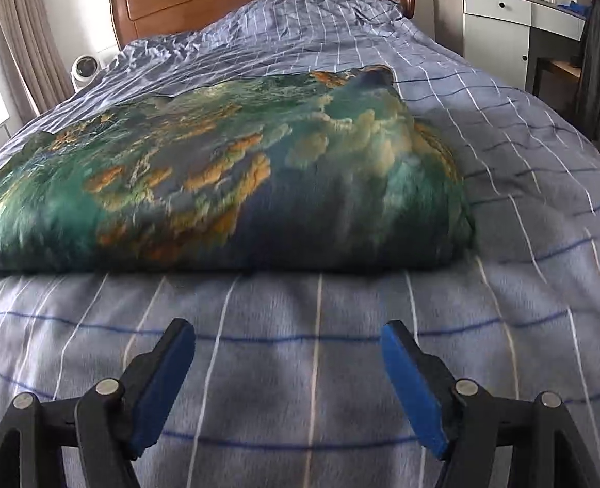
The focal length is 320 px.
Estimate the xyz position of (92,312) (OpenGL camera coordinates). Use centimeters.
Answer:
(-13.5, -4.6, -17.0)

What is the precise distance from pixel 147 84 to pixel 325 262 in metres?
0.885

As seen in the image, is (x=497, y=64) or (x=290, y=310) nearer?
(x=290, y=310)

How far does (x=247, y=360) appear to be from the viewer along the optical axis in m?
0.149

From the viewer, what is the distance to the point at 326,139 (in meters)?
0.170

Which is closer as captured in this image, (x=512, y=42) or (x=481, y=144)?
(x=481, y=144)

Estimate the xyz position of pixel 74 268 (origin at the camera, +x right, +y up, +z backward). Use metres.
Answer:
(-0.173, -0.021, -0.198)

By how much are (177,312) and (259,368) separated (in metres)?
0.061

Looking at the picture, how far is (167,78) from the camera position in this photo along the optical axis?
30.66 inches

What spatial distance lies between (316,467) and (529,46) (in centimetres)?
188.6

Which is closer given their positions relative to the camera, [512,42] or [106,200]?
[106,200]

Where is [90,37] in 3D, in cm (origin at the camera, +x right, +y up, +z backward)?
(-154.5, 151.5, -156.8)

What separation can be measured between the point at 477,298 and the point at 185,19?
6.528ft

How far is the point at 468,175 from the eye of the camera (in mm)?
233

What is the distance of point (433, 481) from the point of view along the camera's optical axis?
95mm

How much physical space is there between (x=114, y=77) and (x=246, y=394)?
1511 mm

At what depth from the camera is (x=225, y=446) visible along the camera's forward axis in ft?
0.391

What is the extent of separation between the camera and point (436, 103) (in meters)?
0.350

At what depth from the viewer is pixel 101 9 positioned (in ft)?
4.645

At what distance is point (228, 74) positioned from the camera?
630 millimetres

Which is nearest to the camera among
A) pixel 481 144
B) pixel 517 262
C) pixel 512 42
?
pixel 517 262

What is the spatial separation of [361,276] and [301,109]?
0.120 meters

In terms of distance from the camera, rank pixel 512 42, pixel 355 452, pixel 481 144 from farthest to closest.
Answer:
pixel 512 42, pixel 481 144, pixel 355 452
